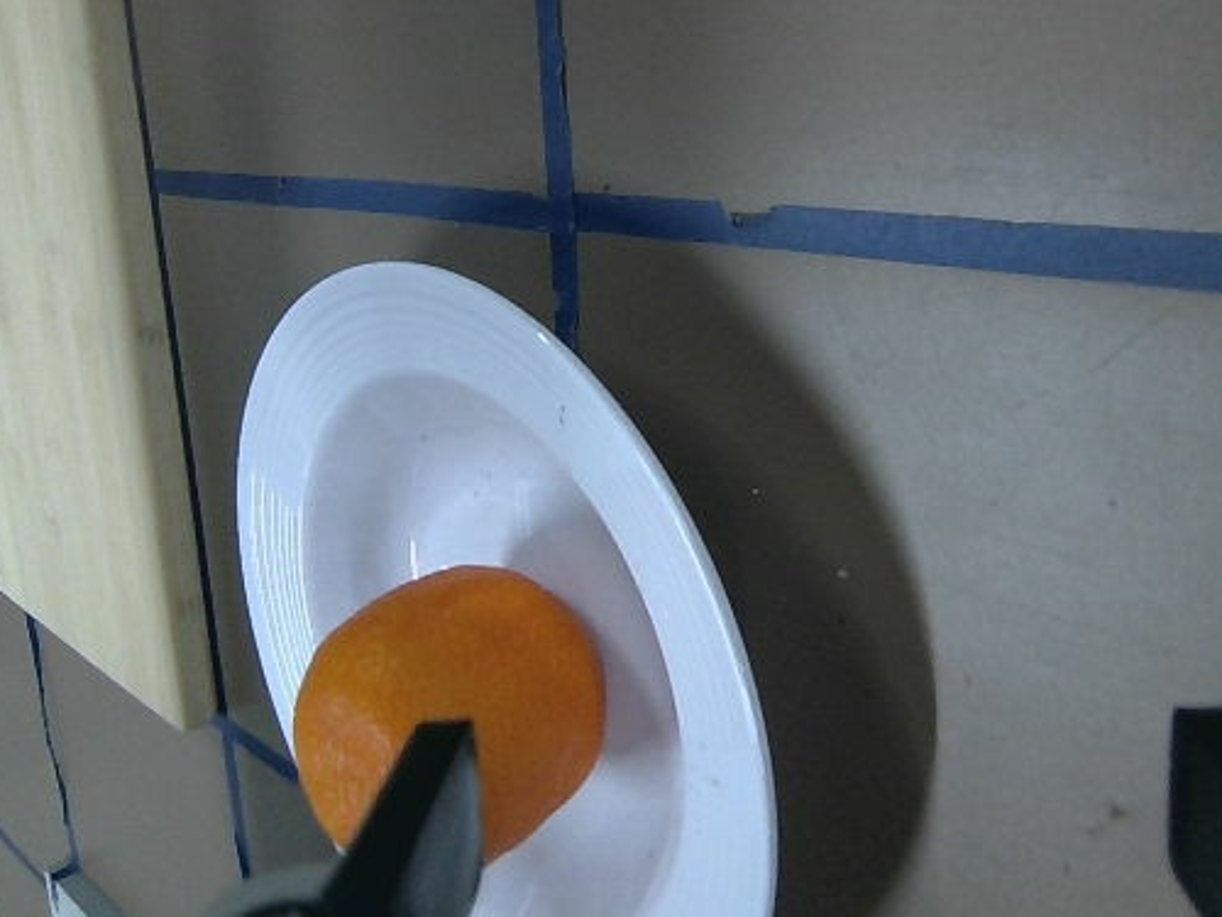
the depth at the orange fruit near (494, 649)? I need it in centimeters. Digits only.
27.7
